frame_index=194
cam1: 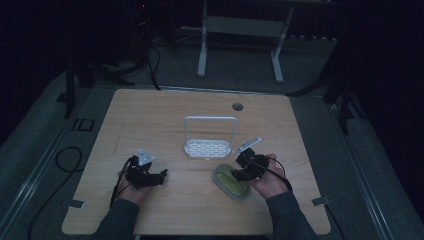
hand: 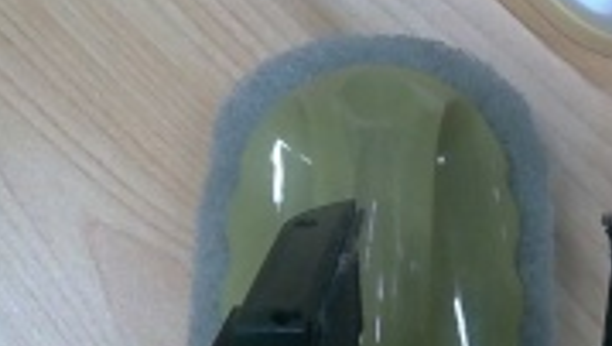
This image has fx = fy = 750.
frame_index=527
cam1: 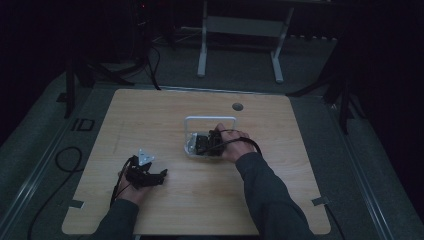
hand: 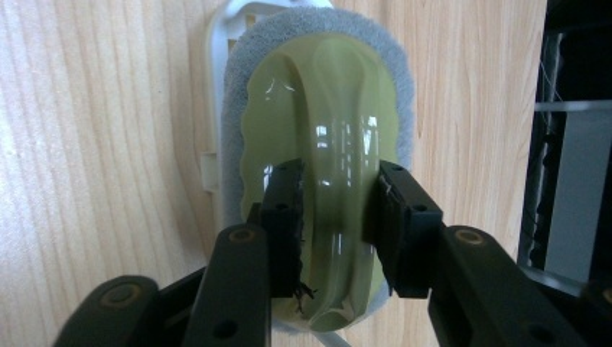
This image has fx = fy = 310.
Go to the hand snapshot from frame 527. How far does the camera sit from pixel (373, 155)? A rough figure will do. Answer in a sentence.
The image puts pixel (373, 155) at a depth of 91 mm.
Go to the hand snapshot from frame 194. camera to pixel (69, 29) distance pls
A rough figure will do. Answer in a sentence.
Pixel (69, 29) is at a depth of 205 mm.
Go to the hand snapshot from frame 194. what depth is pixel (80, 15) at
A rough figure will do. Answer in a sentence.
Pixel (80, 15) sits 206 mm from the camera.
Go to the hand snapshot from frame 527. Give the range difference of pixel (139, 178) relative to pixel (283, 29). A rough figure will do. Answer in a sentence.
Depth-wise, pixel (139, 178) exceeds pixel (283, 29) by 39 mm.
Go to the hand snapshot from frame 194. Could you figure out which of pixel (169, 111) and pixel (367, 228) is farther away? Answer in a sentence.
Checking pixel (169, 111) against pixel (367, 228), the farther from the camera turns out to be pixel (169, 111).
